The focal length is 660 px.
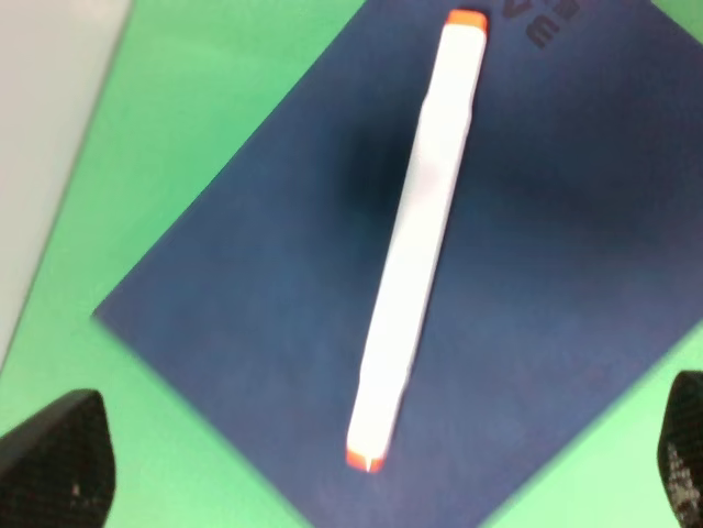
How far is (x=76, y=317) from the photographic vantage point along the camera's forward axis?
0.28m

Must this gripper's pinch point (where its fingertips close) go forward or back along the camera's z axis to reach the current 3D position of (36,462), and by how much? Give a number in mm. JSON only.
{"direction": "back", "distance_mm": 26}

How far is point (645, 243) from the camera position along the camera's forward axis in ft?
0.78

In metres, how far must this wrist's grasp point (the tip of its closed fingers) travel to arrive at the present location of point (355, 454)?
0.13

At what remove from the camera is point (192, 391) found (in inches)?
10.43

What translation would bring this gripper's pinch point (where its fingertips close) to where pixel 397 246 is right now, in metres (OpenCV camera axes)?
(0.011, -0.038, 0.123)

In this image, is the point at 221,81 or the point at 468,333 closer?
the point at 468,333

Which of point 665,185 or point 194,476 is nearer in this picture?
point 665,185

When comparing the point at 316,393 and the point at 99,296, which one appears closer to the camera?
the point at 316,393

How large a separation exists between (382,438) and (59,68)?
0.19 meters

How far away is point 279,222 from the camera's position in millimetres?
257

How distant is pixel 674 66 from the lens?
0.23m

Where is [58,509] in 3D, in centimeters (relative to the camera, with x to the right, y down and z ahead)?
(-4.6, 3.7, 10.4)

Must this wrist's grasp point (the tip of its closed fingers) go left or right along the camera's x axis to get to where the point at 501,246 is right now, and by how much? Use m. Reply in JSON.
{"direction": "right", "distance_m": 0.049}

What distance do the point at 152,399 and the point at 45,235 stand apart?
0.08m

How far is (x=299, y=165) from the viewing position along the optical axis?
256mm

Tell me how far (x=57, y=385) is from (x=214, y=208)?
0.334 ft

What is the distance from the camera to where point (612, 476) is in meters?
0.24

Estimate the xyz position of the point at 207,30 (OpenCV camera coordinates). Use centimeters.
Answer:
(-6.0, -9.5, 26.8)

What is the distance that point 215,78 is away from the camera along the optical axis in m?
0.27

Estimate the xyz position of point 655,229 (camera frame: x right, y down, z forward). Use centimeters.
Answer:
(10.5, -1.4, 23.6)

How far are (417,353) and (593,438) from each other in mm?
71

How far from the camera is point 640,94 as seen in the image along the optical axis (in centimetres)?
23.6

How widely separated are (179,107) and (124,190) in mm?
41

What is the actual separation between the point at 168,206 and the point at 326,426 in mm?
109
